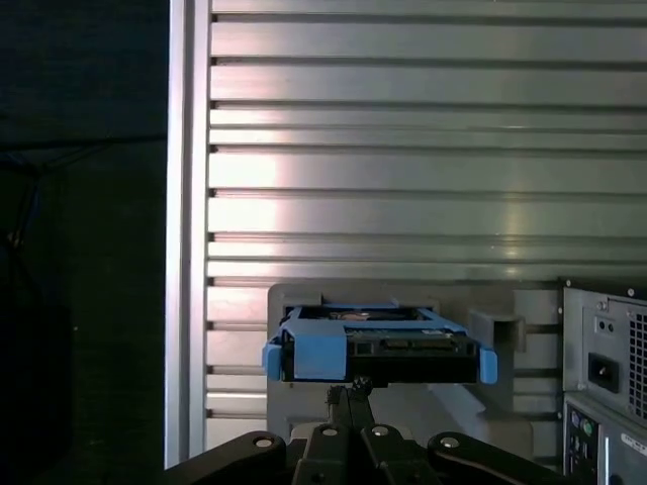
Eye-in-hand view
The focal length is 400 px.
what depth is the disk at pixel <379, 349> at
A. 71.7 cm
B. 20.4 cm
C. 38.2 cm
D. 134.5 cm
B.
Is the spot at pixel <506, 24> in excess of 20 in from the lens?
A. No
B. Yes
A.
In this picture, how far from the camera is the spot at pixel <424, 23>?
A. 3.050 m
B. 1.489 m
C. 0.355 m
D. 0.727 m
C.
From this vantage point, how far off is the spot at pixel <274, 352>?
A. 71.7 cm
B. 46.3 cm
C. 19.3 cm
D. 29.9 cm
C.
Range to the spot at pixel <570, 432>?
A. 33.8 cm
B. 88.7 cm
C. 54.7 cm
A.
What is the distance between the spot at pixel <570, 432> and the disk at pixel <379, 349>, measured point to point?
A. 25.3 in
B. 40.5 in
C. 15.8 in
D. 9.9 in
D.
